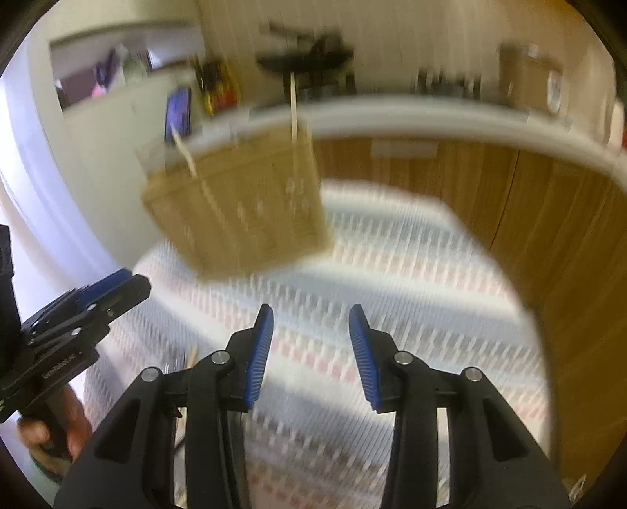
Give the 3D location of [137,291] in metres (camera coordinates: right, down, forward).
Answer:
(-0.121, 0.025, 0.134)

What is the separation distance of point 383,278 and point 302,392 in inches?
5.48

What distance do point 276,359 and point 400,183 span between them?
463 millimetres

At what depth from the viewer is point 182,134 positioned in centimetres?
48.4

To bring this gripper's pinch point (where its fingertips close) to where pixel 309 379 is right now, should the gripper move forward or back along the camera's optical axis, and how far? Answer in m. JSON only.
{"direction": "forward", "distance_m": 0.060}

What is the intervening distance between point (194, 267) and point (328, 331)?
182 mm

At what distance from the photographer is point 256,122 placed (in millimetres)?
445

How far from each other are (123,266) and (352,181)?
63.2 centimetres

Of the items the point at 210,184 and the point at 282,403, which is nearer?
the point at 282,403

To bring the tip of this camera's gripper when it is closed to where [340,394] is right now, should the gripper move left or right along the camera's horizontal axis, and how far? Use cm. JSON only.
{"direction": "right", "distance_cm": 2.2}

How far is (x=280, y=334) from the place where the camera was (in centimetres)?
22.6

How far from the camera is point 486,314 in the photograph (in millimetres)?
185

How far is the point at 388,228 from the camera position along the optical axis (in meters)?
0.293

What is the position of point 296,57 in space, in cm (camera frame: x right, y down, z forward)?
(-4.0, -51.6, 47.4)

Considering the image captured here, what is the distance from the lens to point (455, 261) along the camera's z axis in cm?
23.6

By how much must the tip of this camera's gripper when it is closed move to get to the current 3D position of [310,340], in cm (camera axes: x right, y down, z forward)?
(-0.3, 4.3, 8.7)

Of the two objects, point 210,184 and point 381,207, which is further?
point 381,207

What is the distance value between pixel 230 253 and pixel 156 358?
16.1 cm

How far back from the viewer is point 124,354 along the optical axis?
235mm

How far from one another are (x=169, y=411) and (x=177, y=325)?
238mm

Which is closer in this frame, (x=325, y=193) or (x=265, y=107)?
(x=325, y=193)

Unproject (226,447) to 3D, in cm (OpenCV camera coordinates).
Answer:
(-2.1, 4.7, 4.2)

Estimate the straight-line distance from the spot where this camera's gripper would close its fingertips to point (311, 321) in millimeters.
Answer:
104

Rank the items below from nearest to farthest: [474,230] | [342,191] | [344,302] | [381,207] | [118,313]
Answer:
1. [118,313]
2. [344,302]
3. [381,207]
4. [342,191]
5. [474,230]

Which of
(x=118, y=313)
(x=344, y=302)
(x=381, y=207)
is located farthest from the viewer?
(x=381, y=207)

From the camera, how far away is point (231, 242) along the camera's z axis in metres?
0.254

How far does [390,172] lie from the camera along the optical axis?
0.495 meters
